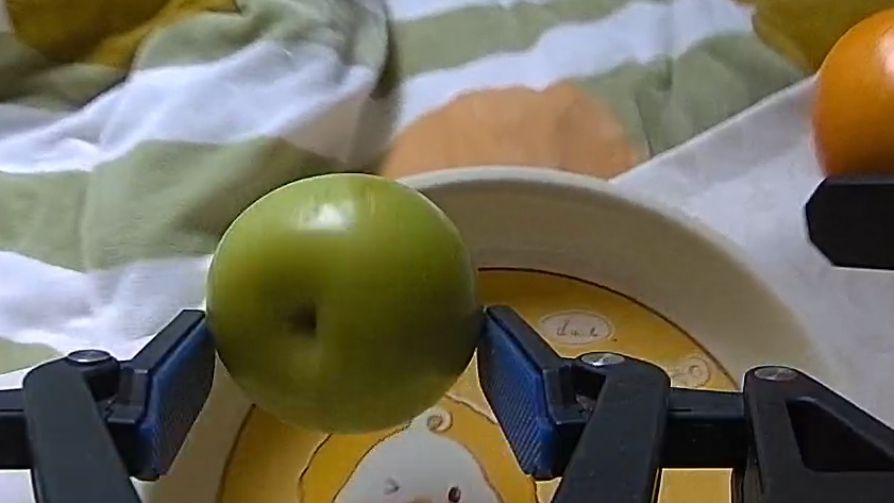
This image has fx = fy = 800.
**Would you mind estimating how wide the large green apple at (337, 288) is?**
I'd put it at 4.5 cm.

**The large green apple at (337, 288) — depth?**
12.3 cm, roughly.

